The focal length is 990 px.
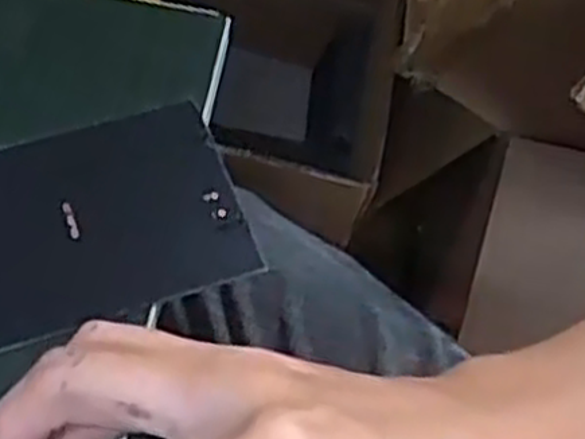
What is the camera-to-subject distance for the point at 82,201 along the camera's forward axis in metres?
0.463

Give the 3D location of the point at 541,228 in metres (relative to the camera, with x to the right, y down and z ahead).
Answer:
(0.184, 0.006, 0.745)

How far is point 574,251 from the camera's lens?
749 mm

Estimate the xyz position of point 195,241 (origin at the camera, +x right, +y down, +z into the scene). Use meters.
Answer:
(-0.045, 0.010, 0.460)

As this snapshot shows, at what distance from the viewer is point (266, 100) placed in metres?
1.036

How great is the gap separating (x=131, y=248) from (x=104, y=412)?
218mm

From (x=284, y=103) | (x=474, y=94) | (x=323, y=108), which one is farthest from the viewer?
(x=284, y=103)

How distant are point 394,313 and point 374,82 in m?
0.349

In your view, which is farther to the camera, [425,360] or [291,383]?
[425,360]

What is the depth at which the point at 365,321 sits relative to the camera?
0.604 meters

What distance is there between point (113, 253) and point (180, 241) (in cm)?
3.1

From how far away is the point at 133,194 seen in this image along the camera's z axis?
1.542 feet

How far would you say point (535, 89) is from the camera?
0.681m

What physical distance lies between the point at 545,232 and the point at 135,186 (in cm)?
38.1

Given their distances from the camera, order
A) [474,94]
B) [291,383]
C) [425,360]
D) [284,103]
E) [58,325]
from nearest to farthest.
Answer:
[291,383], [58,325], [425,360], [474,94], [284,103]

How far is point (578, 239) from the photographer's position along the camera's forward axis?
74.7cm

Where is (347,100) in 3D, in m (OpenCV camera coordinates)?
(0.052, -0.113, 0.928)

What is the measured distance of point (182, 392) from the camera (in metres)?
0.240

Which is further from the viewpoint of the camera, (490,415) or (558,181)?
(558,181)

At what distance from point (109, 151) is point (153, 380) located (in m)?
0.253

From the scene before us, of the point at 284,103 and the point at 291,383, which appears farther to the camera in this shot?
the point at 284,103

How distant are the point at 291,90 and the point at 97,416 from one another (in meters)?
0.843

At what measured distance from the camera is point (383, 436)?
0.782 feet
